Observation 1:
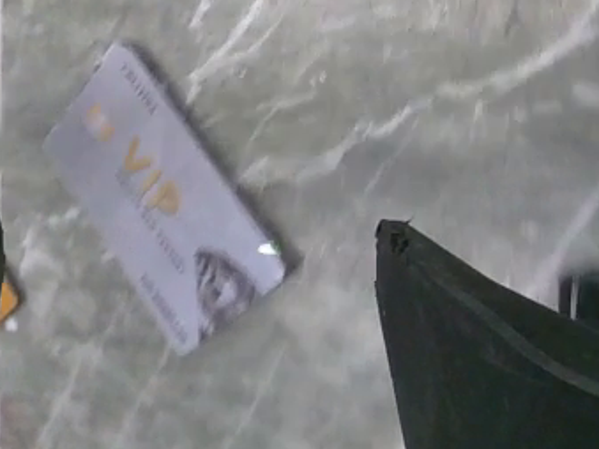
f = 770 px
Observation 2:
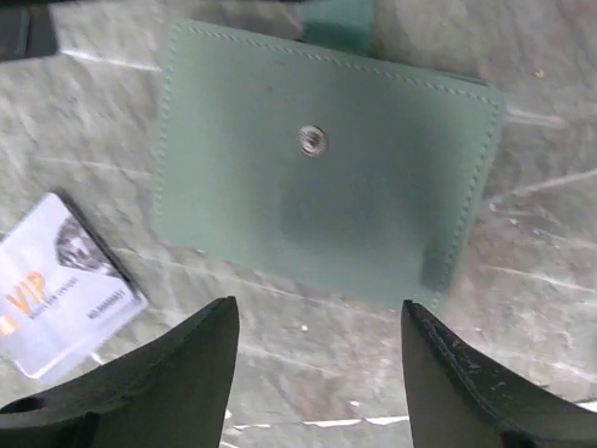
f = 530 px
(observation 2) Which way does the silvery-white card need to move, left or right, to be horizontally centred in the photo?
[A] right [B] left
A

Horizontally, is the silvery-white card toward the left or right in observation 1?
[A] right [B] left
B

